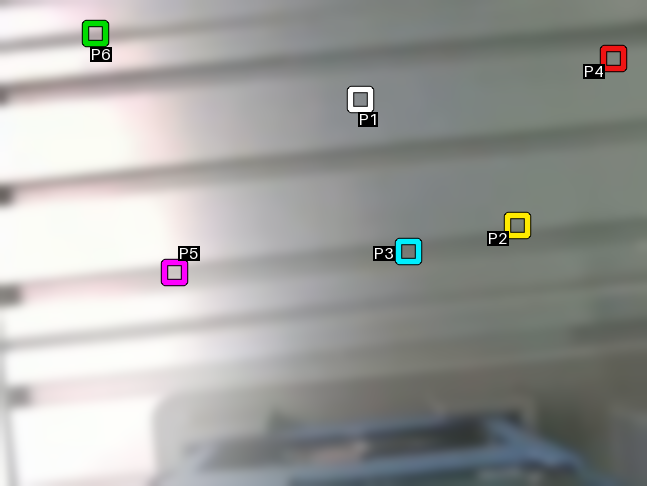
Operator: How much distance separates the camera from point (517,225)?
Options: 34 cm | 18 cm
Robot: 34 cm
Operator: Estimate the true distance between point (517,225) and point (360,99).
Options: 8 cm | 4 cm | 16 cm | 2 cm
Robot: 8 cm
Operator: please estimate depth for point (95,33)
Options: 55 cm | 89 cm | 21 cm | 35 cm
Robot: 35 cm
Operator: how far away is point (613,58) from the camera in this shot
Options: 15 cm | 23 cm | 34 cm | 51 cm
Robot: 34 cm
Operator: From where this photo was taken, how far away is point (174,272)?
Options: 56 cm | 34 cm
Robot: 34 cm
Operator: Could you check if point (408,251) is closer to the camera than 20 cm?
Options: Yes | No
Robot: No
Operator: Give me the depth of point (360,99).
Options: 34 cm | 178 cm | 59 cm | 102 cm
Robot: 34 cm
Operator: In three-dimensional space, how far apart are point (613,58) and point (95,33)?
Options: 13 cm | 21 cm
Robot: 21 cm
